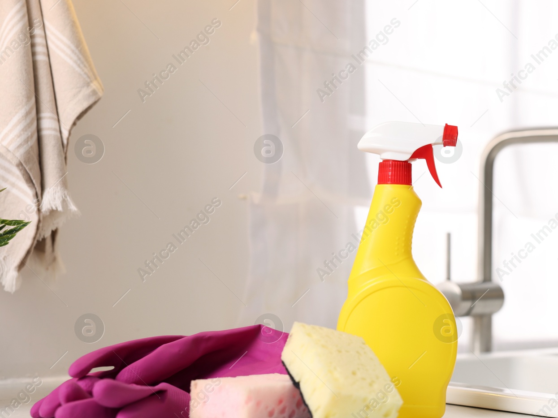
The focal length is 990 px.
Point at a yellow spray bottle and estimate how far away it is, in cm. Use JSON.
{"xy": [399, 278], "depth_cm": 85.2}
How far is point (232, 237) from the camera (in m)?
1.287
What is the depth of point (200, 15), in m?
1.252
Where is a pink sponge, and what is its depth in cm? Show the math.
Location: (248, 406)
Edges: (189, 403), (308, 411)
Size in pixels = √((308 - 189)² + (411 - 403)²) = 119 px
Real size ≈ 9.3 cm
Distance from the camera = focal length · real size / size in pixels = 990 · 9.3 / 119 = 77.4 cm
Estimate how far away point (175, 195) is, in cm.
123.1
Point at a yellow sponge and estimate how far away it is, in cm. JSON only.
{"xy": [341, 381], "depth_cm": 74.3}
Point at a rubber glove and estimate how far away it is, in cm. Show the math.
Location: (166, 379)
Edges: (33, 407), (287, 336)
Size in pixels = √((287 - 33)² + (407 - 336)²) = 264 px
Real size ≈ 22.1 cm
Distance from the camera = focal length · real size / size in pixels = 990 · 22.1 / 264 = 82.9 cm
